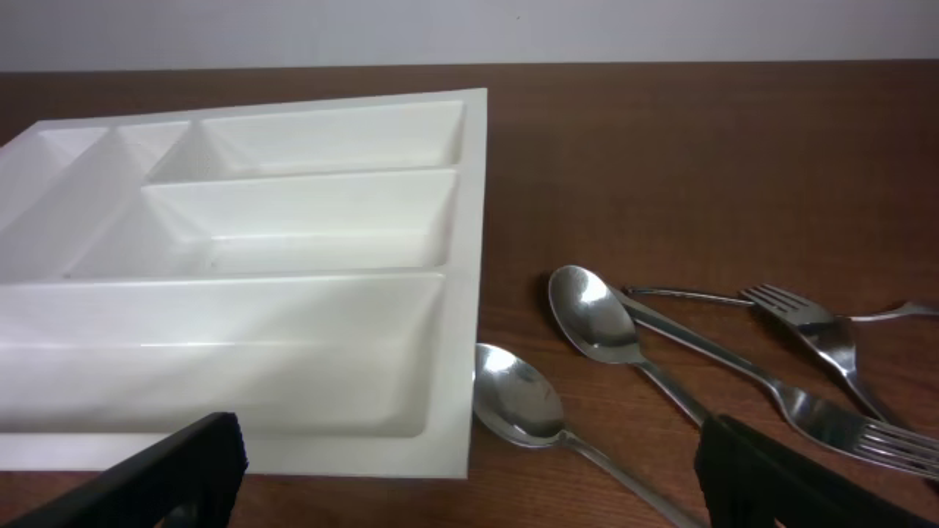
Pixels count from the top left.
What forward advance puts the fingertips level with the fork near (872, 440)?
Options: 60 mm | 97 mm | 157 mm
97 mm
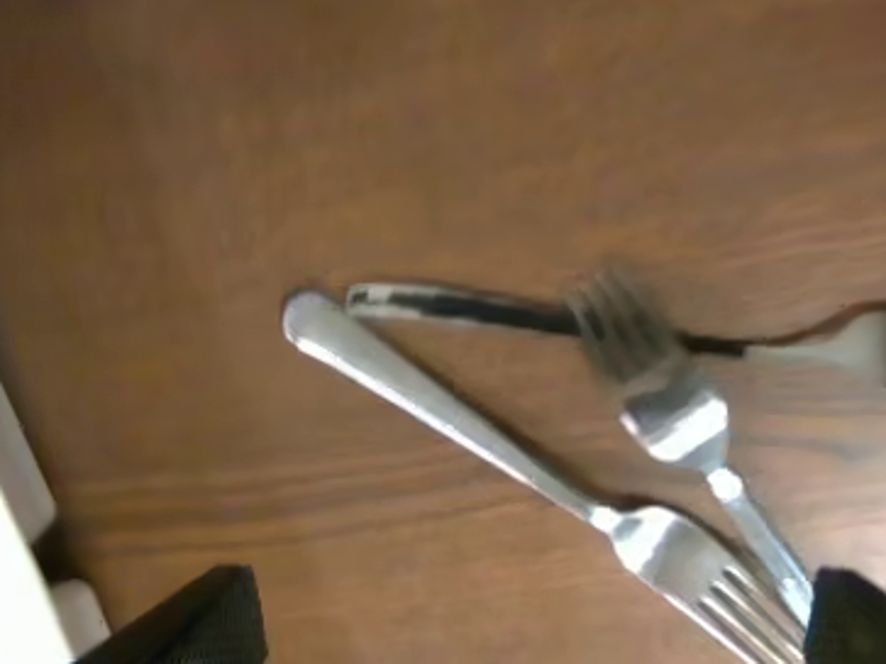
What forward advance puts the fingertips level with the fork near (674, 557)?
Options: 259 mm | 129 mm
129 mm
